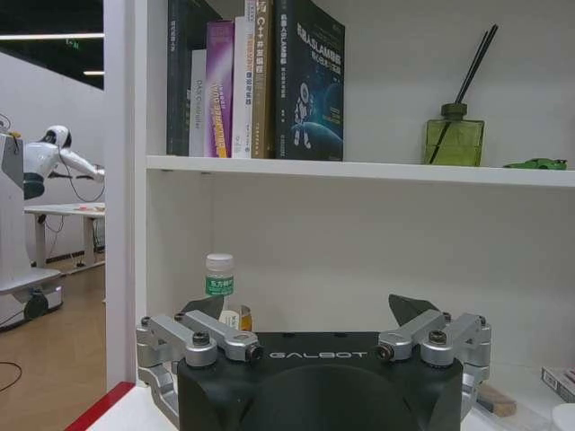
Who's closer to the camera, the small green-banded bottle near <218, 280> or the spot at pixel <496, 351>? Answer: The small green-banded bottle near <218, 280> is nearer the lens.
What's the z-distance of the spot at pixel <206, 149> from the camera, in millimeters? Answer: Its depth is about 539 mm.
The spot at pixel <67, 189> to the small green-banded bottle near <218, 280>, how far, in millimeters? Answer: About 4517 mm.
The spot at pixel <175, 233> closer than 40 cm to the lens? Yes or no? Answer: No.
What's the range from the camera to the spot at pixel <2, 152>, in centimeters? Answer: It's roughly 225 cm from the lens.
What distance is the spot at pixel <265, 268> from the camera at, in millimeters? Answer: 719 mm.
